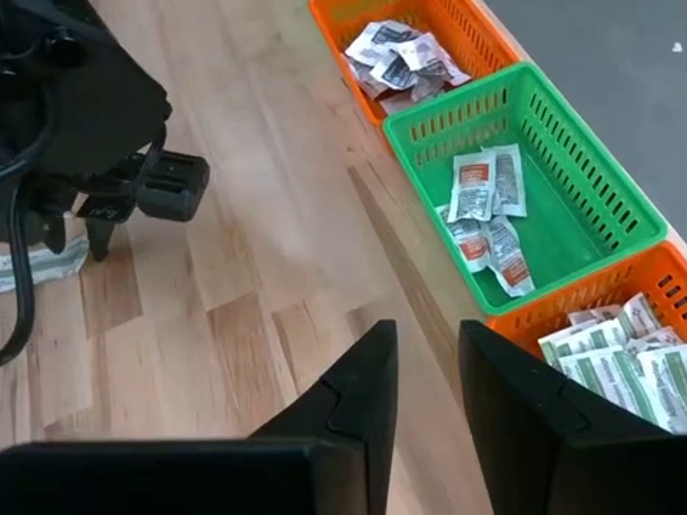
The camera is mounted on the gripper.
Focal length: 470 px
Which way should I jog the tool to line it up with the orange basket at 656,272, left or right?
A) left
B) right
B) right
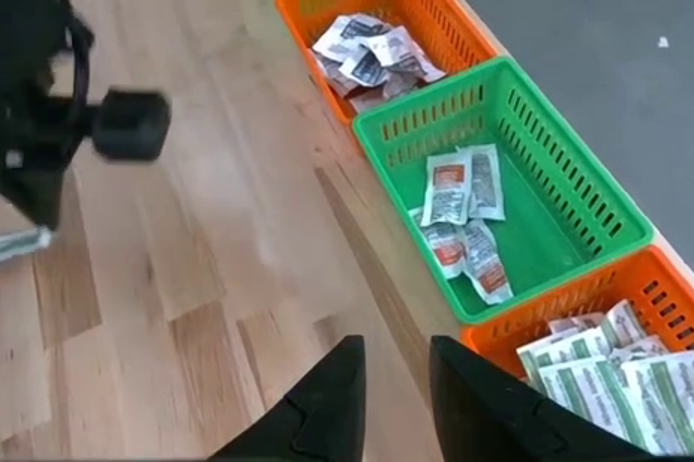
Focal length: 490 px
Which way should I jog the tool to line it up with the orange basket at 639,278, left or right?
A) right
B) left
A) right
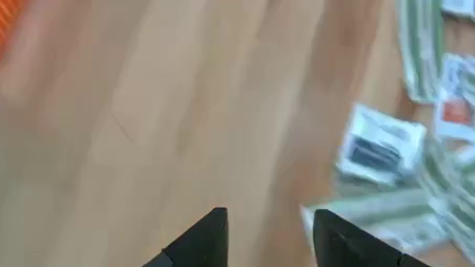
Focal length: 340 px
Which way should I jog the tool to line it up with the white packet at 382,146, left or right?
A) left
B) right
B) right
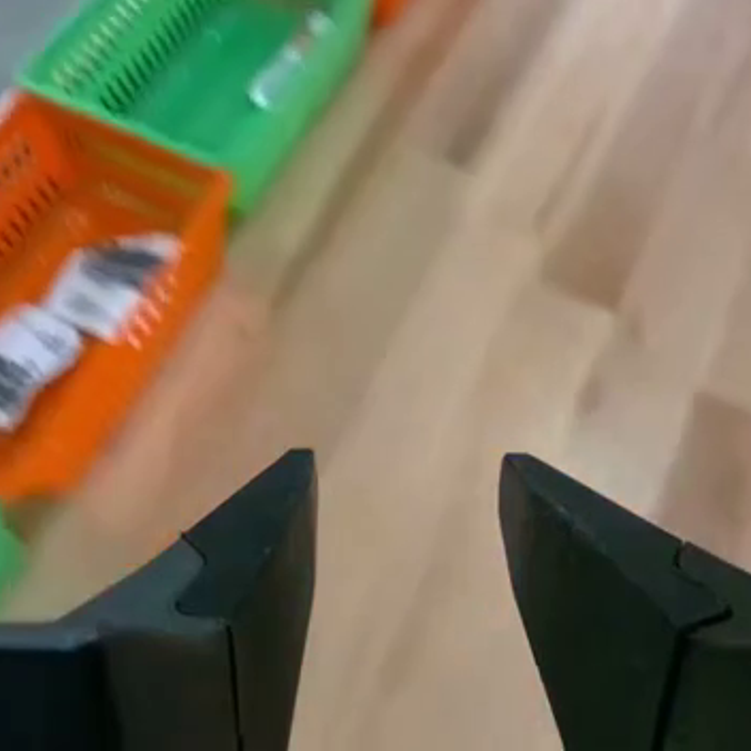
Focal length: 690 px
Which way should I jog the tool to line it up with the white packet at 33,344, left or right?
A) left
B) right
A) left
